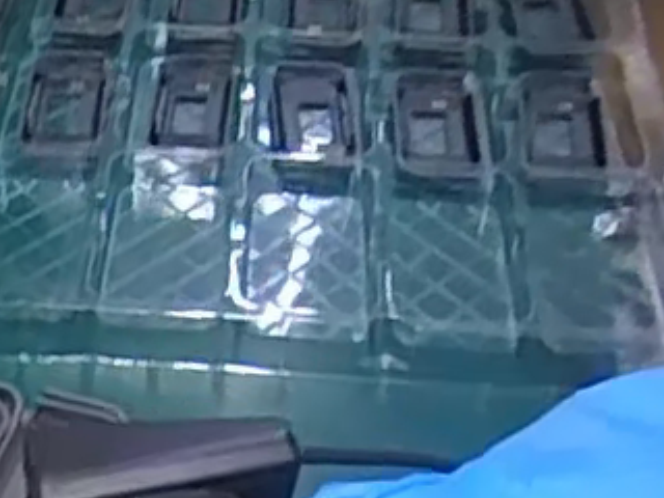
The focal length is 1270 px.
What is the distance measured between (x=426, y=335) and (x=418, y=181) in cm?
8.9

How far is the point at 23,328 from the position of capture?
0.485 metres

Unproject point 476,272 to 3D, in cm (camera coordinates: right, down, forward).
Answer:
(5.9, 1.0, 53.6)

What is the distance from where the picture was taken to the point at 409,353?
497mm

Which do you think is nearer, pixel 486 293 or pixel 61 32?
pixel 486 293

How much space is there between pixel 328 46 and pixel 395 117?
0.174 ft

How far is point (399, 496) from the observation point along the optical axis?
340 millimetres

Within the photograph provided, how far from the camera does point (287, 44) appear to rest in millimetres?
623

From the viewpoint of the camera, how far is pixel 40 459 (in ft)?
1.414

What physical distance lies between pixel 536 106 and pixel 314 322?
0.571 feet

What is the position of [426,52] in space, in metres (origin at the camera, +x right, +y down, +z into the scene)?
(0.044, -0.094, 0.621)

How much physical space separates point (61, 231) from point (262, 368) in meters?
0.117

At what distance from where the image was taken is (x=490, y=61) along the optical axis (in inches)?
24.55

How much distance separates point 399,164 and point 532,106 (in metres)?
0.083

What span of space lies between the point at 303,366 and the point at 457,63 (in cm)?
20.2

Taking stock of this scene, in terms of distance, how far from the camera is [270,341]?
493 millimetres

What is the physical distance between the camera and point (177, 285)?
514mm

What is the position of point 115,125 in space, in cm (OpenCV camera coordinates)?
(-9.8, -5.6, 56.5)

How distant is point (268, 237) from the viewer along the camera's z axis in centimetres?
54.2
